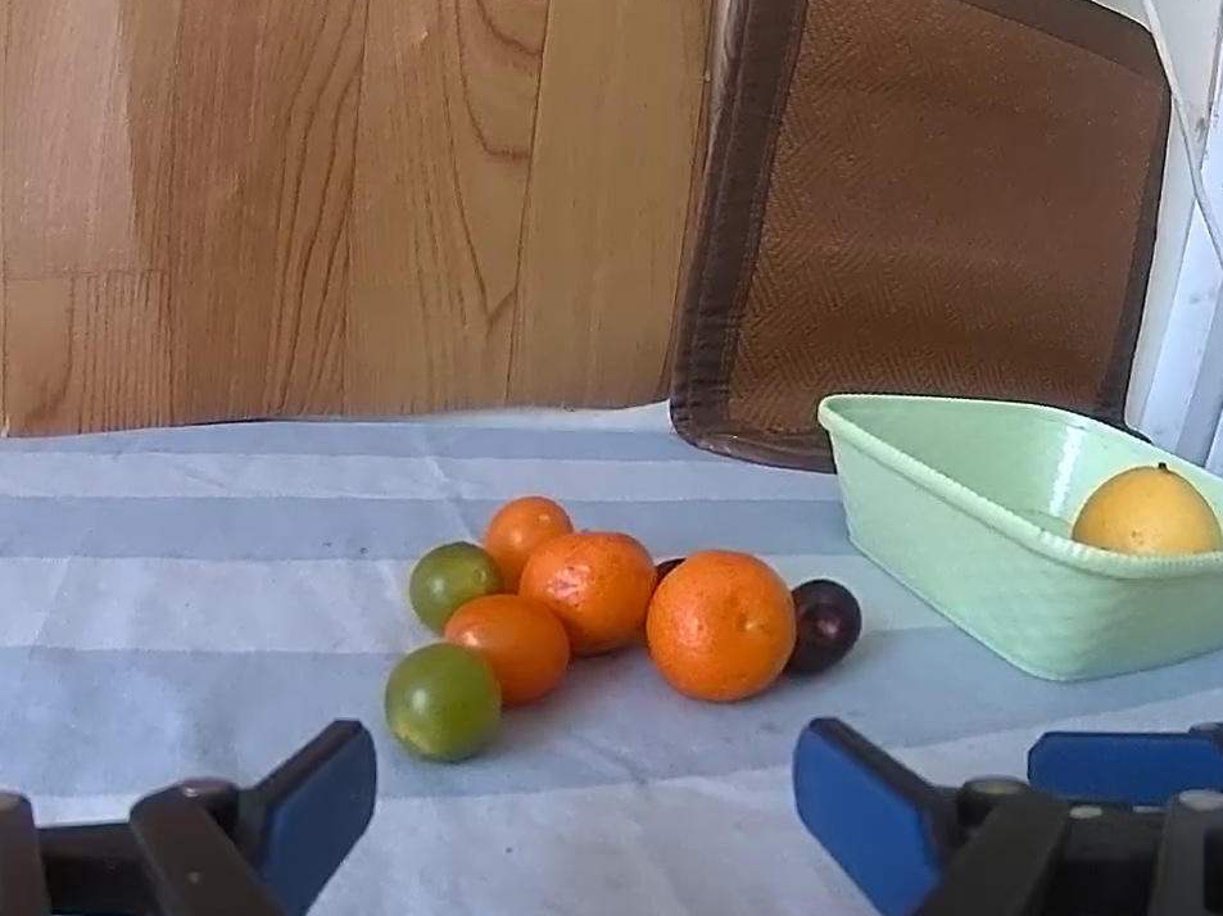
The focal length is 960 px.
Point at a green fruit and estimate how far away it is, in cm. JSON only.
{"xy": [443, 701], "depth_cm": 21.5}
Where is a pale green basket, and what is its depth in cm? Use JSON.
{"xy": [963, 493], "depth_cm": 29.0}
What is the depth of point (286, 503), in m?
0.361
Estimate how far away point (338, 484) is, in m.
0.386
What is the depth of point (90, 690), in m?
0.223
